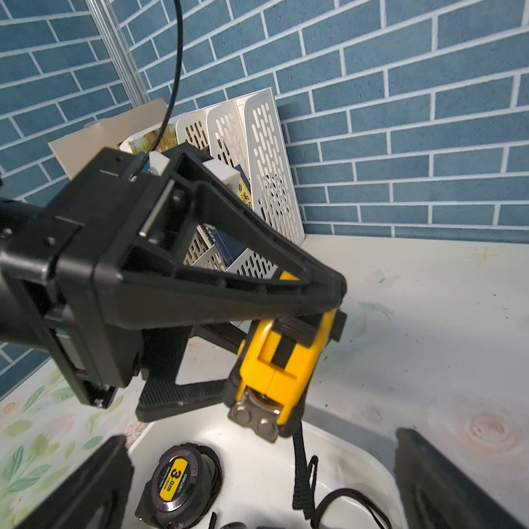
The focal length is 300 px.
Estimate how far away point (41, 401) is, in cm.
50.2
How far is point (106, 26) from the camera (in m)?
0.633
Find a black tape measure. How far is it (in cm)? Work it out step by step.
Pixel: (181, 491)
Edge pixels: (153, 472), (211, 504)
Span in the image = √((211 - 153)² + (504 - 472)²) = 66 px
Real span ≈ 6.3 cm
Depth = focal length · real span / span in the image = 300 · 6.3 / 66 = 28.6 cm
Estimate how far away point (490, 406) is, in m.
0.291
